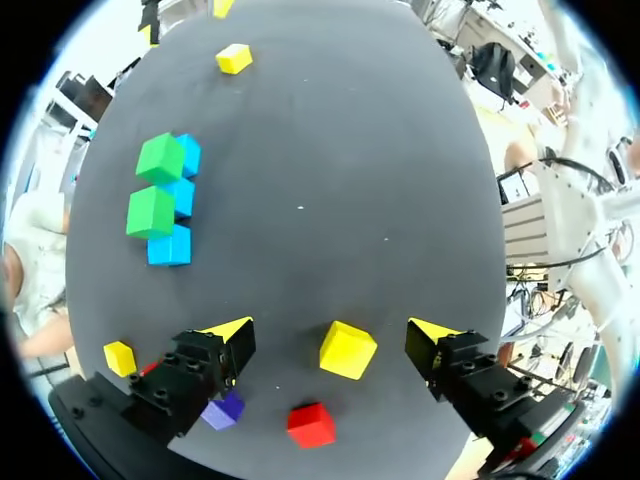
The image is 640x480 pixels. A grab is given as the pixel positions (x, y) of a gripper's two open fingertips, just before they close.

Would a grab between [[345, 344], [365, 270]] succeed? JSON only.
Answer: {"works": false, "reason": "finger_hits_object"}

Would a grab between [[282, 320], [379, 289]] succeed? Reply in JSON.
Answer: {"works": false, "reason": "slips"}

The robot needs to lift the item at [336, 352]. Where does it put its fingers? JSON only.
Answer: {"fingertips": [[312, 332], [374, 355]]}

